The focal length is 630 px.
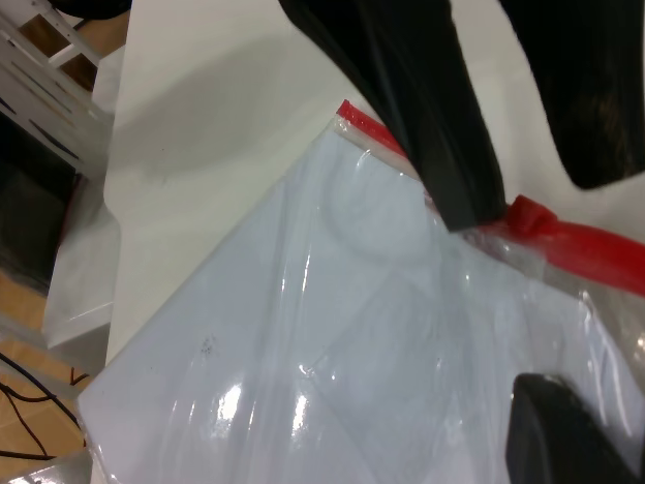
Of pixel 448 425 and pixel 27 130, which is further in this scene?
pixel 27 130

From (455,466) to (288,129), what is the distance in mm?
224

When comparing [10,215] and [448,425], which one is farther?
[10,215]

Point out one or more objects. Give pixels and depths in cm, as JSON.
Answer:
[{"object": "white rack", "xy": [41, 88], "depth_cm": 101.9}, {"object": "bag", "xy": [305, 345], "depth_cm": 32.0}]

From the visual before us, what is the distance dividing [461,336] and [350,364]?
56 millimetres

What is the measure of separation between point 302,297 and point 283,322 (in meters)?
0.02

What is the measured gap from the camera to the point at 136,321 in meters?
0.38

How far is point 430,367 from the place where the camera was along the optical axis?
275 mm

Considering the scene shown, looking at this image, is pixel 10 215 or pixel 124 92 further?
pixel 10 215

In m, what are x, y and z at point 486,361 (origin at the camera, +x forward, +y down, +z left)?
(0.262, 0.050, -0.068)

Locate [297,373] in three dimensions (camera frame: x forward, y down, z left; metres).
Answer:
(0.315, 0.066, 0.013)

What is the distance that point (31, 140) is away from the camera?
1055 millimetres

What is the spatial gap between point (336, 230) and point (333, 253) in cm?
1.4

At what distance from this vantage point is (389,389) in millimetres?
282

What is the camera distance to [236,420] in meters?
0.33

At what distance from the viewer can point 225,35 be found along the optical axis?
0.49 metres

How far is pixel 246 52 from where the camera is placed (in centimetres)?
46.2

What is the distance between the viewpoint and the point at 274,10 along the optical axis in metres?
0.47
